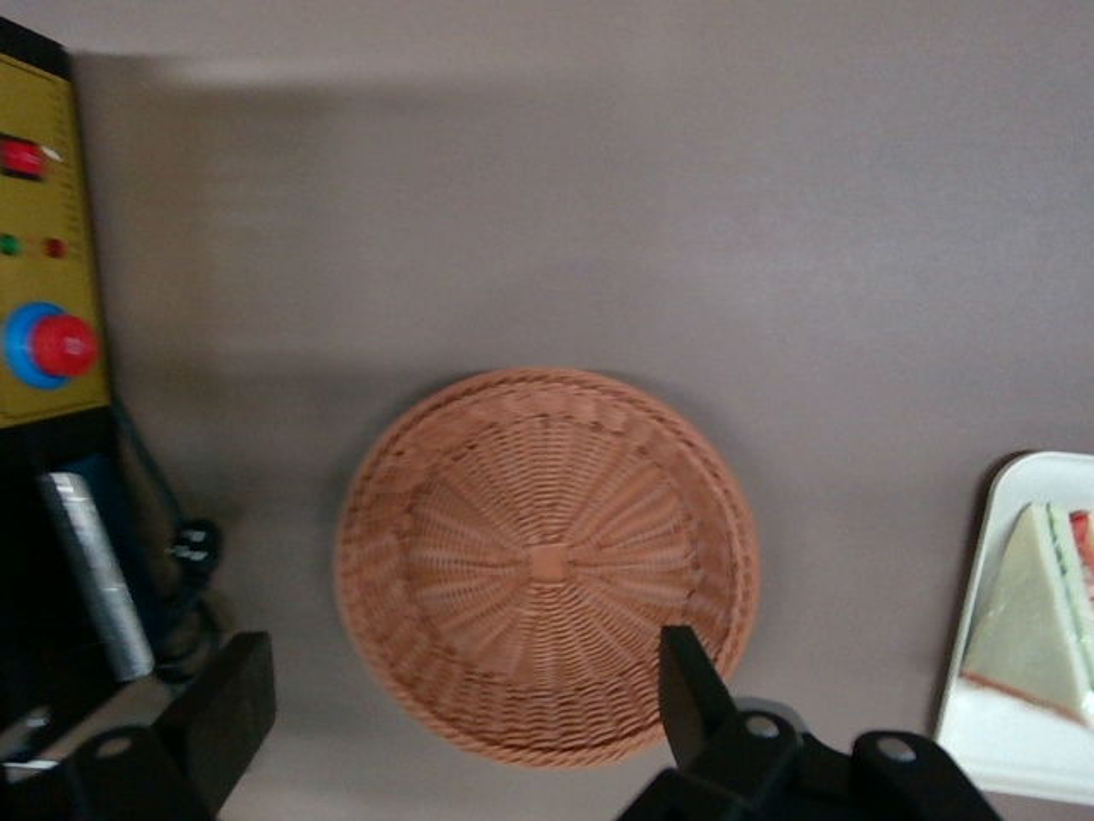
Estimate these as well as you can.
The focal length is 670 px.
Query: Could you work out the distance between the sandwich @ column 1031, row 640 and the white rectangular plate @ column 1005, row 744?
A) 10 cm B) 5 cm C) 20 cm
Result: A)
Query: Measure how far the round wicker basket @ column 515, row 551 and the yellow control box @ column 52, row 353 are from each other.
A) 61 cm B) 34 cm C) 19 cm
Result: B)
